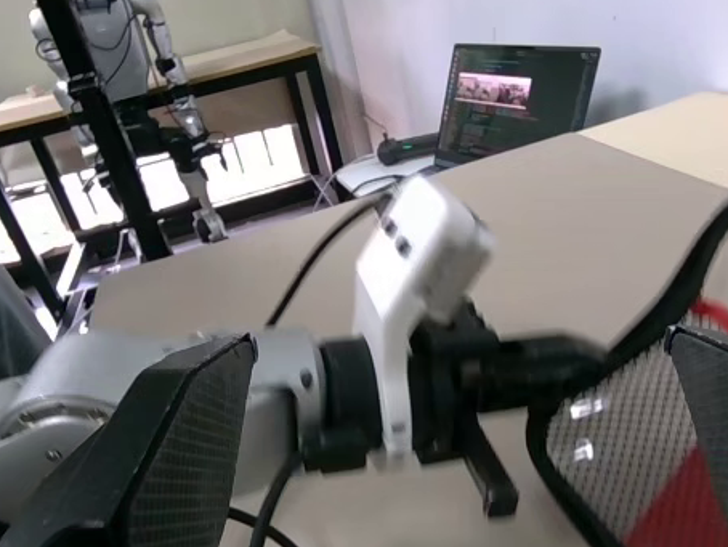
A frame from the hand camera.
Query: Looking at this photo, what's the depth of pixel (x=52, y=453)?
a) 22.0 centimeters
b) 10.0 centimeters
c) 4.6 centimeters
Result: a
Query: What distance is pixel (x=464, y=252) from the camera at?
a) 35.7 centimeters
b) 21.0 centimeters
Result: b
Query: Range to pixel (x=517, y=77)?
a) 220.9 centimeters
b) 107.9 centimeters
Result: b
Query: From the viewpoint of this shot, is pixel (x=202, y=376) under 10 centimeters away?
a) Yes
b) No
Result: a
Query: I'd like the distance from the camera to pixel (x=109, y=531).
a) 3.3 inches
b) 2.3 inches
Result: b
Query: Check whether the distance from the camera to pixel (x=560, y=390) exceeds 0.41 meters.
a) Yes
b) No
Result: b
